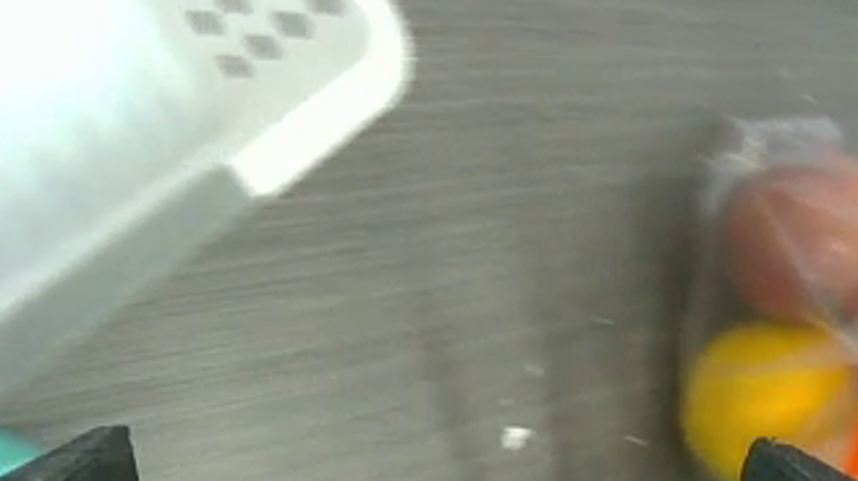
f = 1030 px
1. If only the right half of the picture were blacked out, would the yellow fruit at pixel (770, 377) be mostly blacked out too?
yes
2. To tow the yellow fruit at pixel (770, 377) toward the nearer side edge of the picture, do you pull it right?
yes
